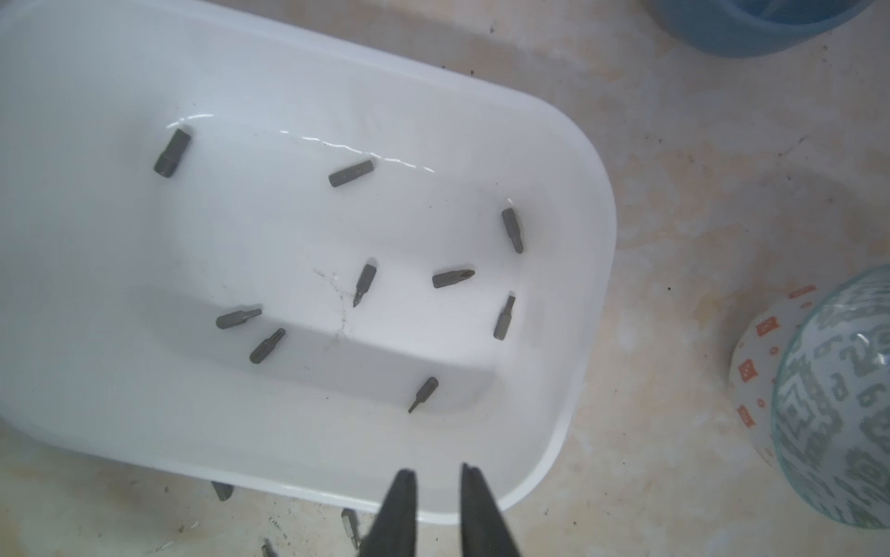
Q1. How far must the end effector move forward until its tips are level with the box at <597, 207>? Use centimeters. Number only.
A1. 6.4

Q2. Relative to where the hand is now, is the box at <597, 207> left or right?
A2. right

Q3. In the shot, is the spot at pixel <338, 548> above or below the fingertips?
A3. below

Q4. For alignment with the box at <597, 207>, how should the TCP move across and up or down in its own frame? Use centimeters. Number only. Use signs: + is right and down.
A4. (6.2, -6.0)

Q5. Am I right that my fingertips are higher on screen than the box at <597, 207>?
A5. no

